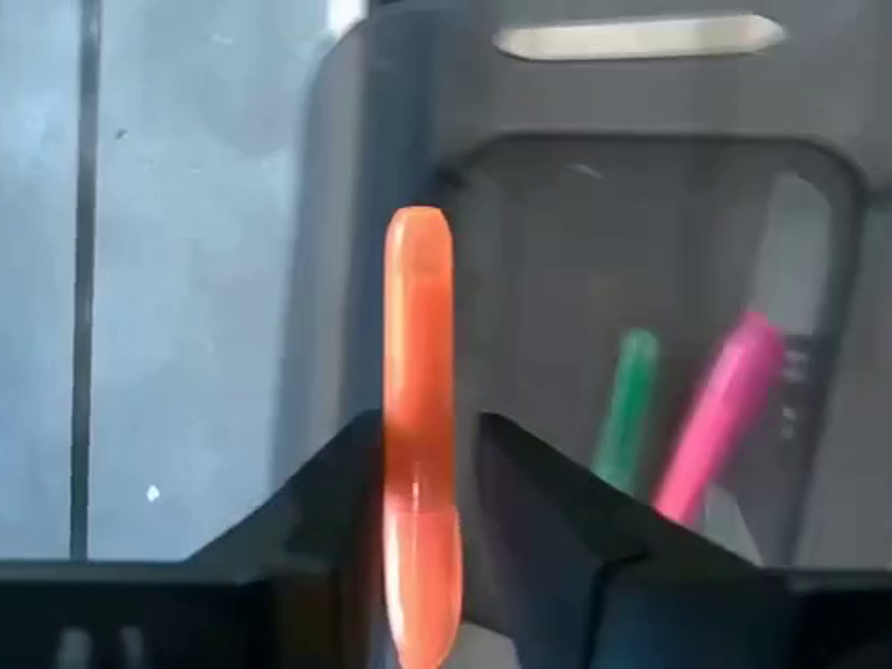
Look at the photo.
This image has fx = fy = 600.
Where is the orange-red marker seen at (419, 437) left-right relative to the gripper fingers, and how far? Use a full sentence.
Seen from the wrist camera, the orange-red marker seen at (419, 437) is offset from the fingertips by 5 millimetres to the left.
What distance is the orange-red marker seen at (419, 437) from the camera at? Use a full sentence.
Looking through the camera, the orange-red marker seen at (419, 437) is about 98 millimetres away.
